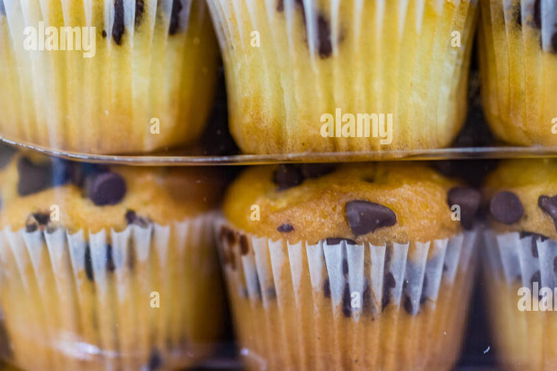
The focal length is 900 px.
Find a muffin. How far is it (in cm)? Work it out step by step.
Position in the image: (344, 27)
Edges: (218, 35), (474, 22)
Apparent span = sqrt((474 - 218)^2 + (35 - 22)^2) = 256 px
True span ≈ 6.1 cm
Depth = focal length * true span / apparent span = 900 * 6.1 / 256 = 21.4 cm
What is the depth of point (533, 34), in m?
0.21
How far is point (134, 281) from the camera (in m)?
0.23
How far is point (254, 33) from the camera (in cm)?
21.5
